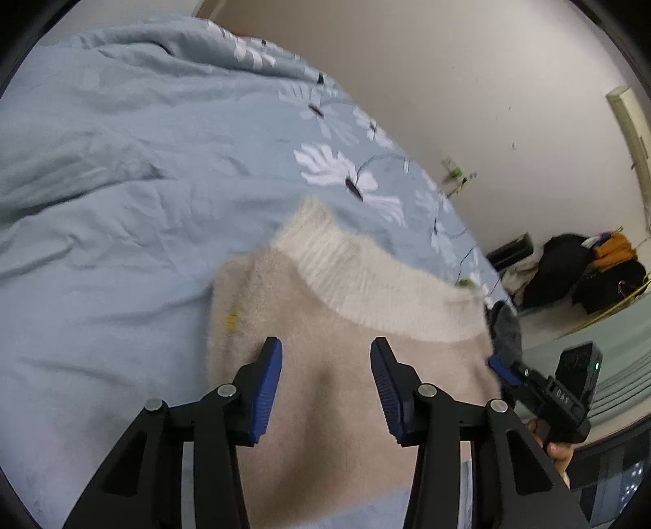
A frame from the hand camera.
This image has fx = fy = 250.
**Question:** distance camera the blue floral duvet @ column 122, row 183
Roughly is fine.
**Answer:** Maybe 169 mm.

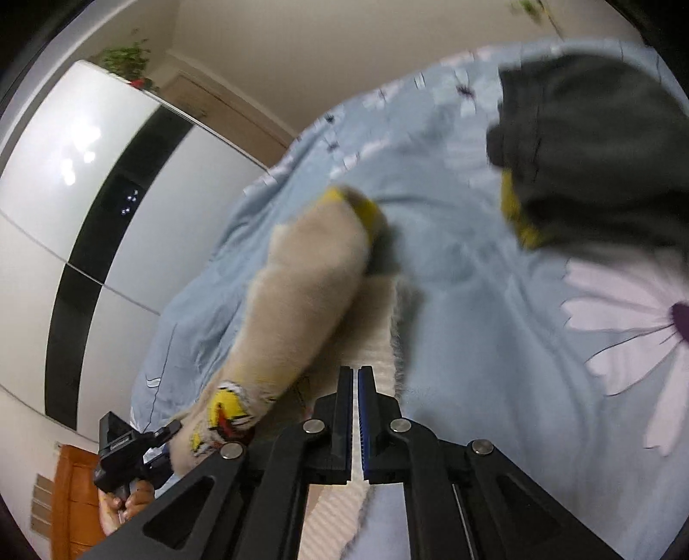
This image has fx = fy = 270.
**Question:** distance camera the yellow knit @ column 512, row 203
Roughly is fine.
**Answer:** Maybe 184 mm.

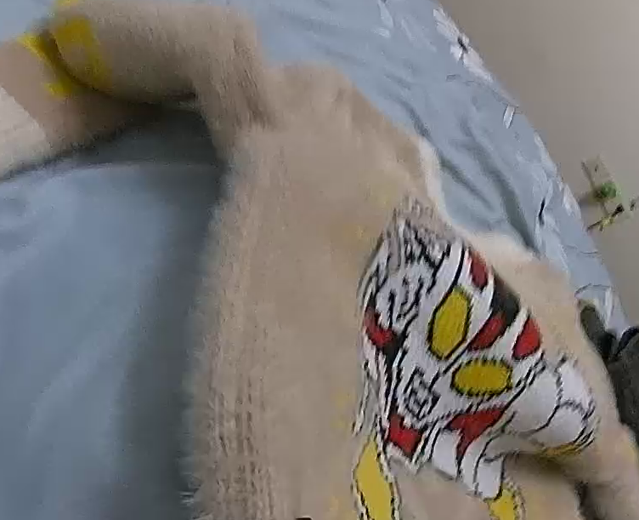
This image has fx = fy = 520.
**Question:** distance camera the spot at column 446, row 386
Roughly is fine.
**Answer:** Maybe 224 mm.

